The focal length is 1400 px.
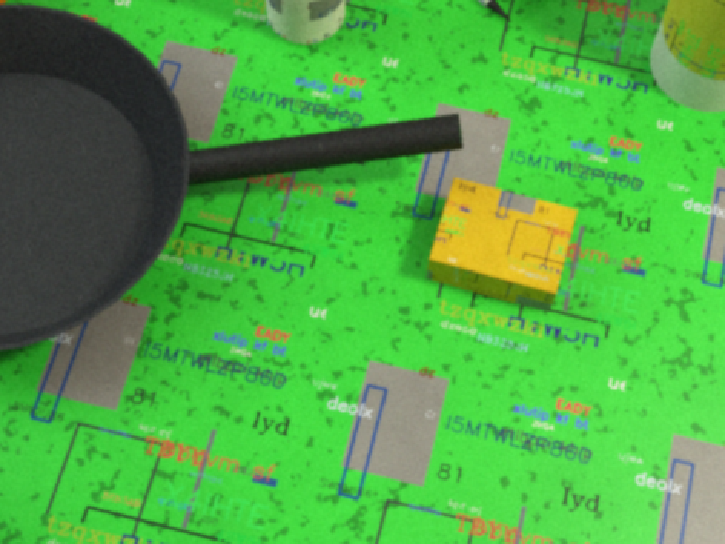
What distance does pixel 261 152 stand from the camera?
2.808 ft

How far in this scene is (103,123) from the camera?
3.013 feet

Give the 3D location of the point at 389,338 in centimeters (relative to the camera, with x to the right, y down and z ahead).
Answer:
(1.7, 4.1, 86.5)

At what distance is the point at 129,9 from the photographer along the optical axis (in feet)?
3.149

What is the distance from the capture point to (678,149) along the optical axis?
3.027 ft

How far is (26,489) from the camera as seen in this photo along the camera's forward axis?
82.3 centimetres

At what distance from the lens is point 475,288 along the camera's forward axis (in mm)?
872

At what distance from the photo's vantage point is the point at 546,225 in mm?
864

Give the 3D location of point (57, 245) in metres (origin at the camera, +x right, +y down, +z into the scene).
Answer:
(-0.191, -0.017, 0.882)

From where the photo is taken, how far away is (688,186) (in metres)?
0.912

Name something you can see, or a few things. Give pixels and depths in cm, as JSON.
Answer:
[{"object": "box", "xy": [501, 245], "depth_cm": 85.8}]

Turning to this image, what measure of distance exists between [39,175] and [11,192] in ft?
0.067
